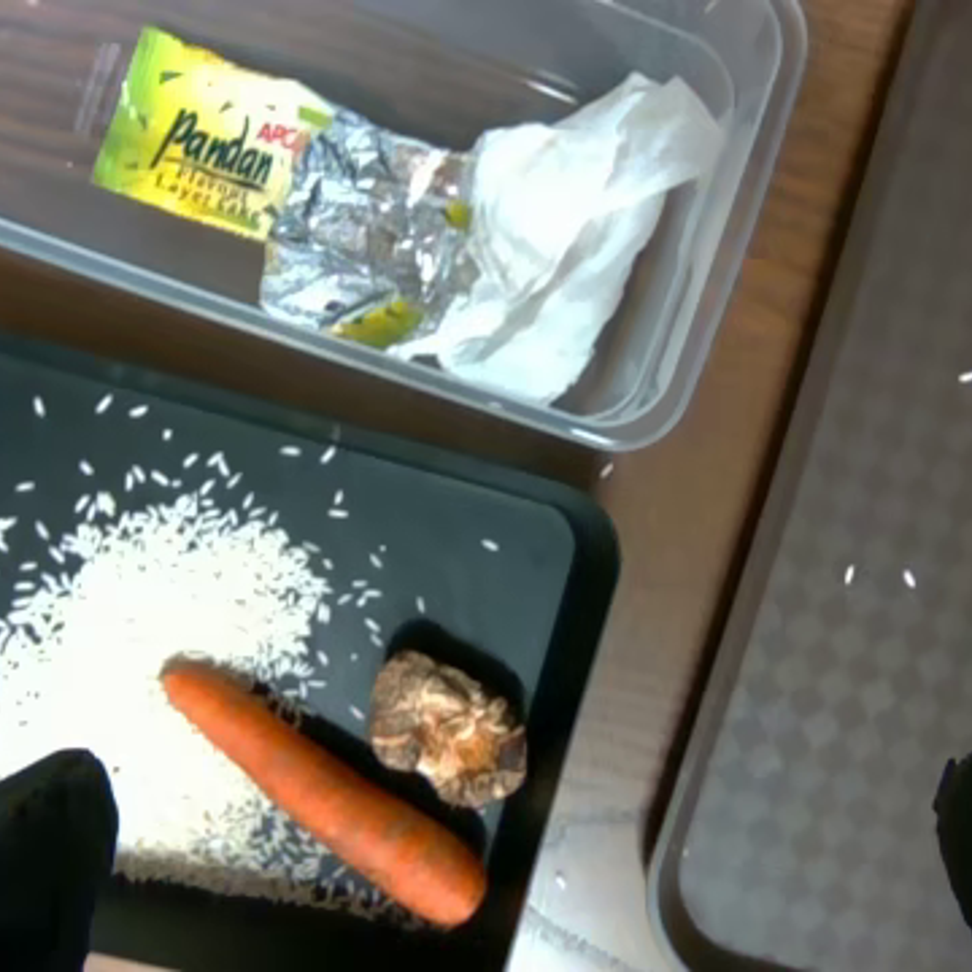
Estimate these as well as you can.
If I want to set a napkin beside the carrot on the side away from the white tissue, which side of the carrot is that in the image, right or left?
left
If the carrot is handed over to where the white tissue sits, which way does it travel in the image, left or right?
right
